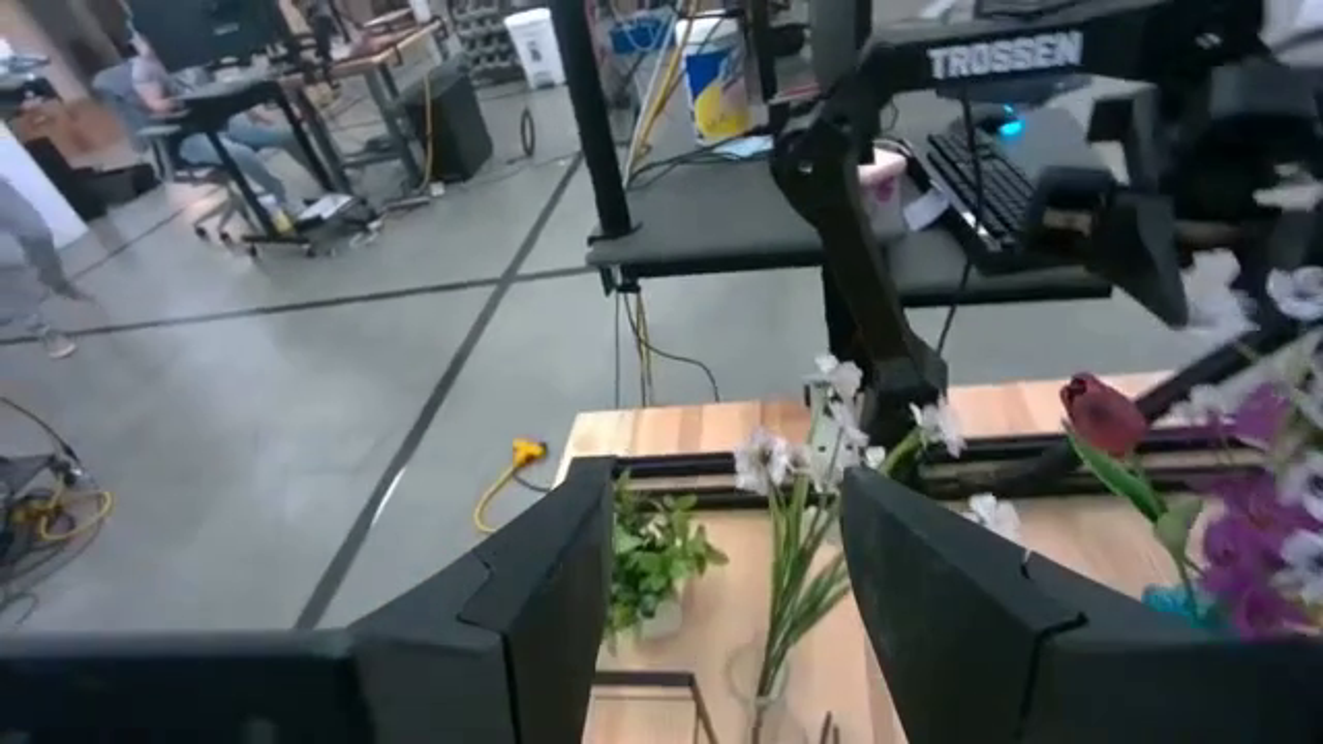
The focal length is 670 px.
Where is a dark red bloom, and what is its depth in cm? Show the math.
Position in the image: (1109, 424)
Edge pixels: (1081, 436), (1122, 395)
Size in pixels = sqrt((1122 - 1081)^2 + (436 - 395)^2) = 58 px
True size ≈ 3.4 cm
Depth = focal length * true size / size in pixels = 670 * 3.4 / 58 = 39.3 cm
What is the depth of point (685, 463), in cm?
83.0
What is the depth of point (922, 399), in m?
0.63
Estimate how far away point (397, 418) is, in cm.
248.6
